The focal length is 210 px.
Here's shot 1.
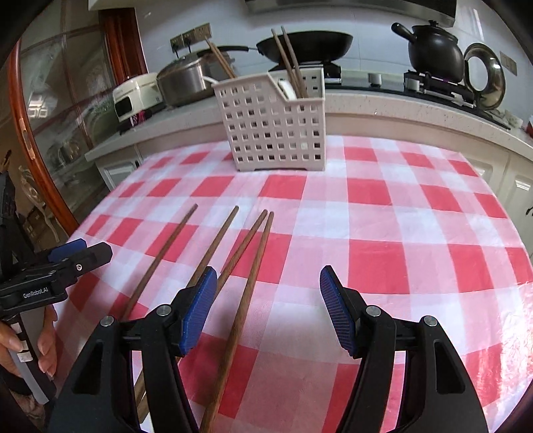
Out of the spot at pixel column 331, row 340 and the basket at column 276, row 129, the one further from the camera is the basket at column 276, row 129.
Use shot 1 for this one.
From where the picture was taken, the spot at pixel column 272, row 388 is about 10.3 cm away.
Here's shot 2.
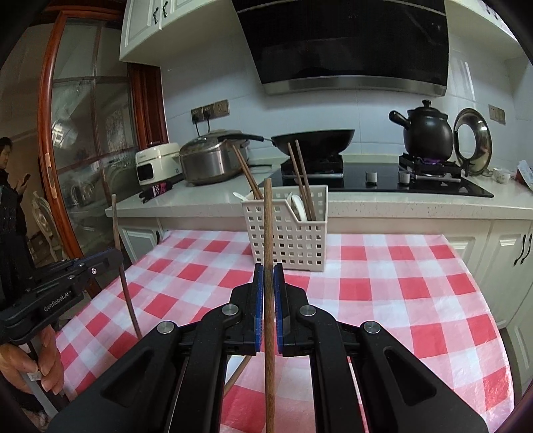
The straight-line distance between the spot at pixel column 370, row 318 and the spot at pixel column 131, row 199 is 106.1 cm.
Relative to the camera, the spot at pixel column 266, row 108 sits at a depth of 95.8 cm.
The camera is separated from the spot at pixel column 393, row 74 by 59.3 cm.
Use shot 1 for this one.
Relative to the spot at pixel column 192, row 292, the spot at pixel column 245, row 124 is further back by 18.2 cm.
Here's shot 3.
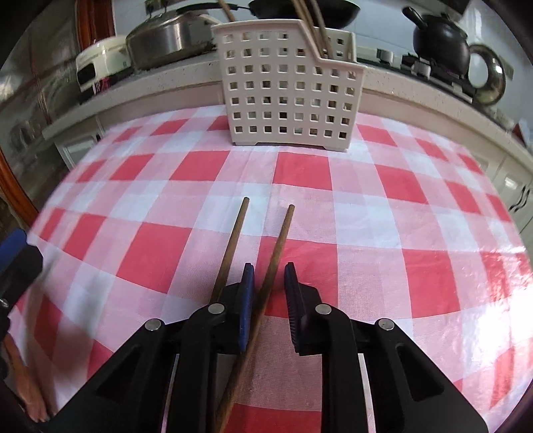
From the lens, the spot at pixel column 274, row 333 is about 10.8 cm away.
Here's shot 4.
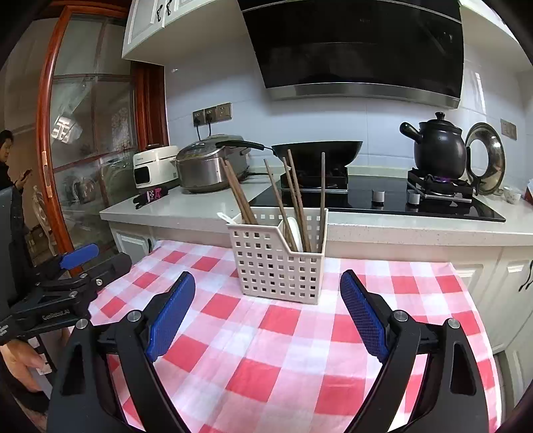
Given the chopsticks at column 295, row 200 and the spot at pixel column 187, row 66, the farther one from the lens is the spot at pixel column 187, row 66.
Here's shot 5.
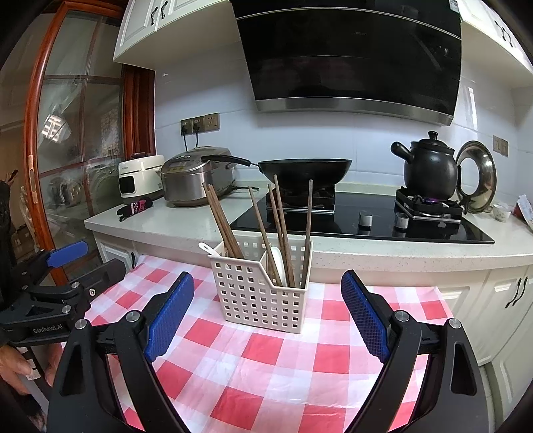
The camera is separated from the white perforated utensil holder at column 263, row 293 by 29.5 cm.
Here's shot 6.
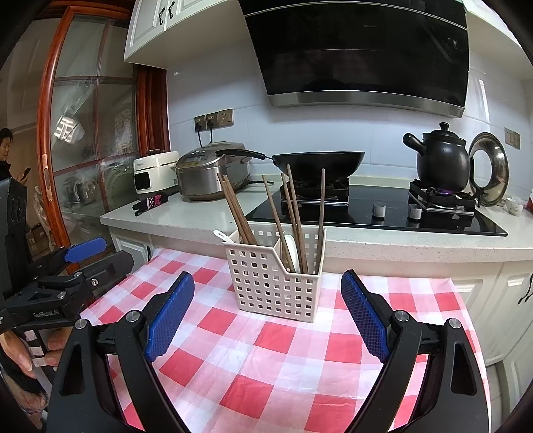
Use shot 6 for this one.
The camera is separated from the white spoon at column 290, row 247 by 33.7 cm.
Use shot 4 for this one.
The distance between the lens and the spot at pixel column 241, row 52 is 82.0 cm.
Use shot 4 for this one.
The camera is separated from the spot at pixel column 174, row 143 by 116.4 cm.
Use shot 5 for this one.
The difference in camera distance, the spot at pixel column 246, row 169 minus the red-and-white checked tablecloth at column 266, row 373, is 78.2 cm.
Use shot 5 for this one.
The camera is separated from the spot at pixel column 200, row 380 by 22.4 cm.
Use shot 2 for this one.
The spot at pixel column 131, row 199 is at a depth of 86.3 cm.
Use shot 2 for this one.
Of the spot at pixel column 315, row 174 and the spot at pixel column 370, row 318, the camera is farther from the spot at pixel column 315, row 174.
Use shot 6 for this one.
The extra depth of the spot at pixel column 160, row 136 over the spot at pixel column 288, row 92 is 37.4 cm.
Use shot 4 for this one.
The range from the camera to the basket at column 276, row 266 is 31.7 cm.
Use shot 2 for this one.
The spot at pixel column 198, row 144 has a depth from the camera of 76.1 cm.
